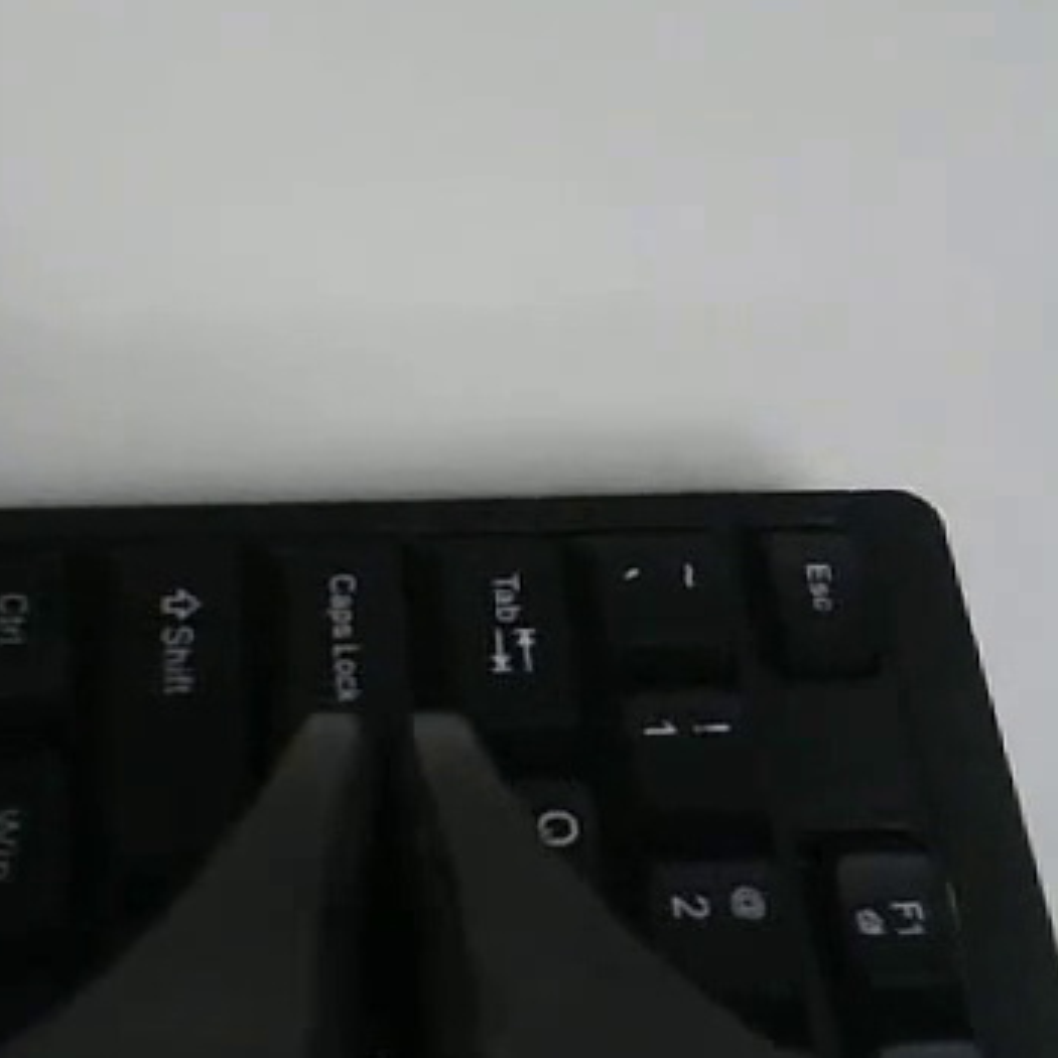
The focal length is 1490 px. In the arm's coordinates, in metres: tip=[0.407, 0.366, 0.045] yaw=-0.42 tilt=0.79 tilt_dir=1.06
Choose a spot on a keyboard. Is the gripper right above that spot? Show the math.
Keyboard: pixel (34, 708)
Where the gripper would land: (324, 976)
Gap right in the image ~ -0.034 m
Gap up in the image ~ 0.025 m
Image right, in the arm's axes = (cos(yaw), sin(yaw)) = (cos(-0.42), sin(-0.42)) = (0.913, -0.408)
Image up, in the arm's axes = (-sin(yaw), cos(yaw)) = (0.408, 0.913)
Move = gap right * image right + gap up * image up = -0.034 * (0.913, -0.408) + 0.025 * (0.408, 0.913) = (-0.021, 0.037) m
Target = tip + move = (0.407, 0.366) + (-0.021, 0.037) = (0.386, 0.403) m
Distance to move = sqrt((-0.021)**2 + 0.037**2) = 0.043 m
Lined up (within 0.02 m)? 0.043 >= 0.02, so no
